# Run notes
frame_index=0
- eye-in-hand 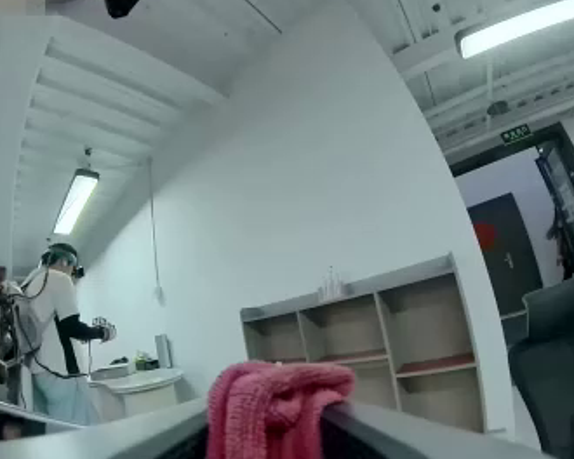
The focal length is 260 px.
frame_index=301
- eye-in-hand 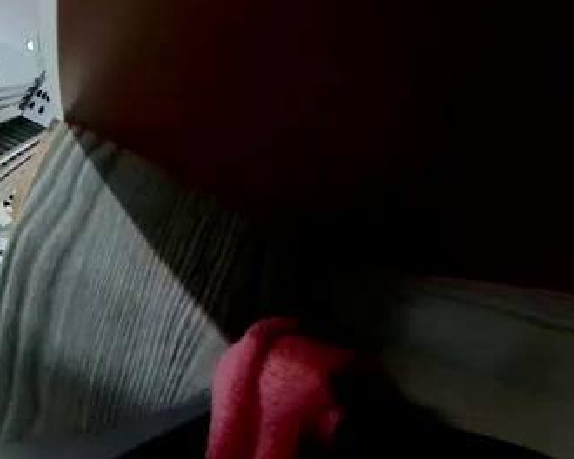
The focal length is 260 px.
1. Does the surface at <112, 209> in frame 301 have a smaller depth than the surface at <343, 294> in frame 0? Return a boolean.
True
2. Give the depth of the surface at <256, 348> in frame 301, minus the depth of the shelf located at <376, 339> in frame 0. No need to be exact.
-3 ft.
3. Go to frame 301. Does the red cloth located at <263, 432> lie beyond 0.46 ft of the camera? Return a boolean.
False
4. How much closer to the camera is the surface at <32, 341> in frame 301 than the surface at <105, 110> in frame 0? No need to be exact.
5 ft.
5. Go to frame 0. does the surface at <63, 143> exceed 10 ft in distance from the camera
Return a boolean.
False
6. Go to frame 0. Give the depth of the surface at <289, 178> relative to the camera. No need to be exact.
4 ft.
